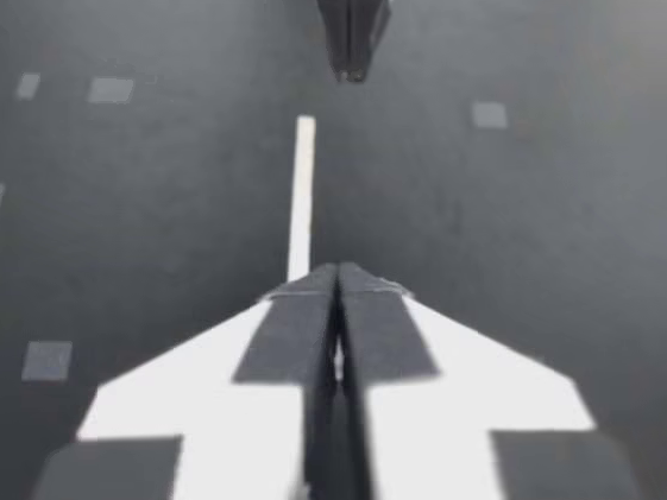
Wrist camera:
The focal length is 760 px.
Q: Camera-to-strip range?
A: 39.4 centimeters.
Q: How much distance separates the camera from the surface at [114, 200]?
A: 38.6 centimeters.
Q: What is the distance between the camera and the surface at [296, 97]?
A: 43.3 centimeters.
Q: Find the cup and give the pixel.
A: Not in frame.
